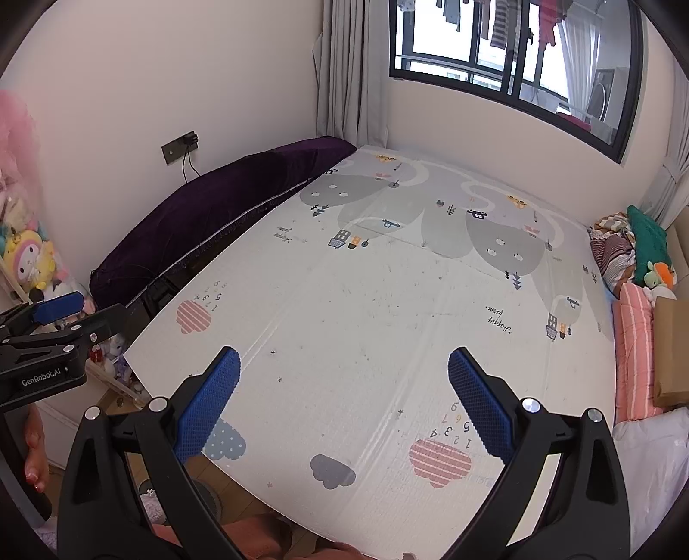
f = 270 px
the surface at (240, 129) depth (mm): 1087
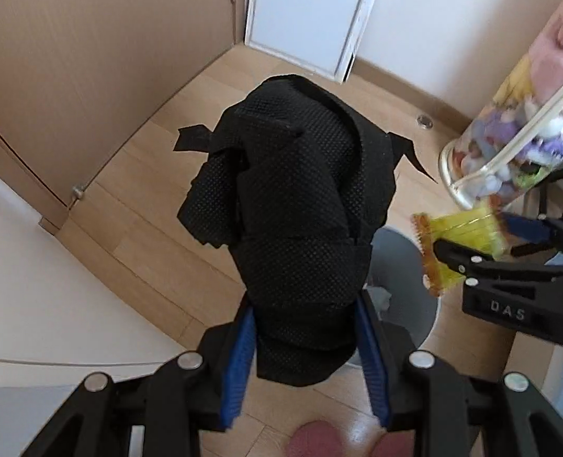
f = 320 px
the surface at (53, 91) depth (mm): 498
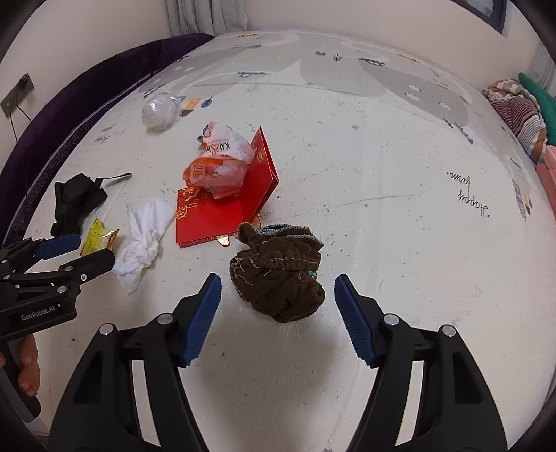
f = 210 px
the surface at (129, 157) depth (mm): 308
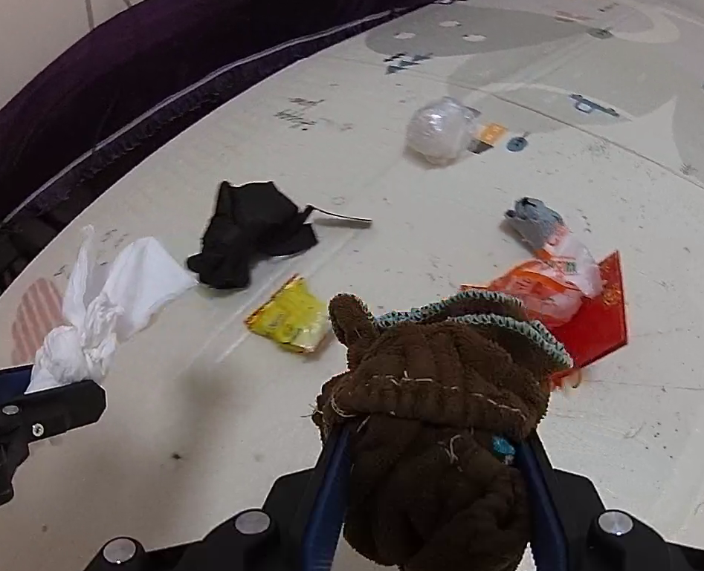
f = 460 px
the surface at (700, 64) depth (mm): 608
